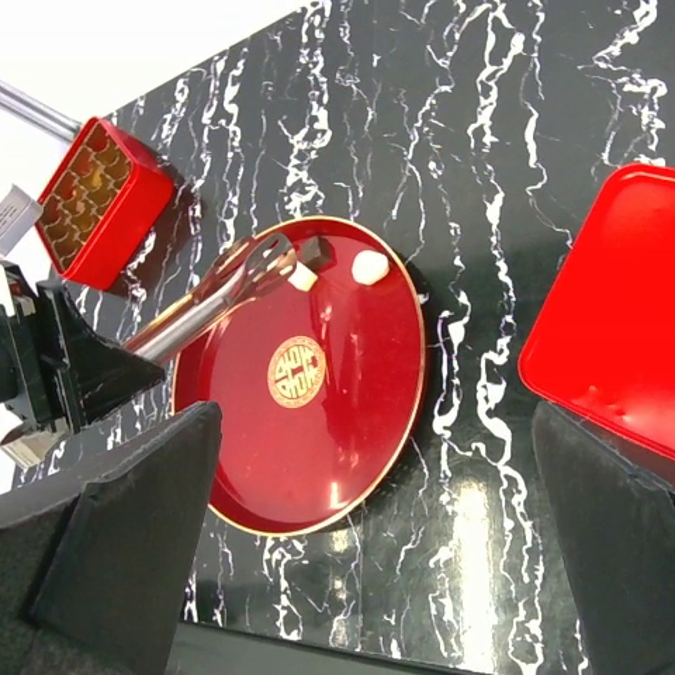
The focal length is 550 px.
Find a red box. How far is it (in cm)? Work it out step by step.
Location: (108, 190)
Endpoints: (56, 271), (139, 142)
Apparent span = √((139 - 56)² + (271 - 142)²) = 153 px
Actual span ≈ 20.5 cm
Distance = focal length × actual span / apparent span = 550 × 20.5 / 153 = 73.7 cm
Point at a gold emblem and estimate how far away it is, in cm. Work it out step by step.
Location: (296, 376)
Endpoints: (296, 336), (296, 407)
Apparent span = 407 - 336 = 71 px
Actual span ≈ 6.9 cm
Distance = focal length × actual span / apparent span = 550 × 6.9 / 71 = 53.5 cm
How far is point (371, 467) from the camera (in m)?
0.466
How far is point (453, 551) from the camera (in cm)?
41.8
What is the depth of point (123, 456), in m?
0.104
